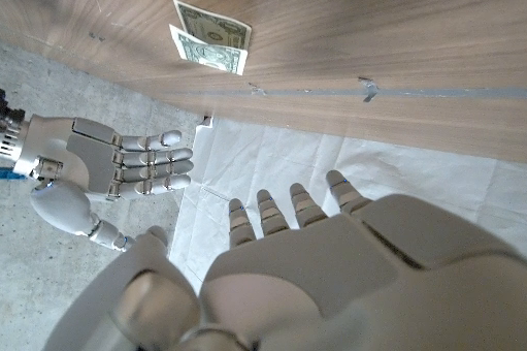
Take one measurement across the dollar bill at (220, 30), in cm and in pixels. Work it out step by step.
Actual size: about 6.5 cm
Opposite edges: (179, 17), (249, 40)
Apparent size = sqrt((249 - 179)^2 + (40 - 17)^2) = 74 px
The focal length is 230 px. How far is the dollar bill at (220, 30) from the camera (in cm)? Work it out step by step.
Distance = focal length * actual size / apparent size = 230 * 6.5 / 74 = 20.2 cm
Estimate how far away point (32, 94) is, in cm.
66.6
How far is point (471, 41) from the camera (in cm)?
15.9
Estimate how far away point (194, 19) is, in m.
0.20
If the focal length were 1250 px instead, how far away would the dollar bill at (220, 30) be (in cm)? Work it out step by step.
Distance = focal length * actual size / apparent size = 1250 * 6.5 / 74 = 109.8 cm
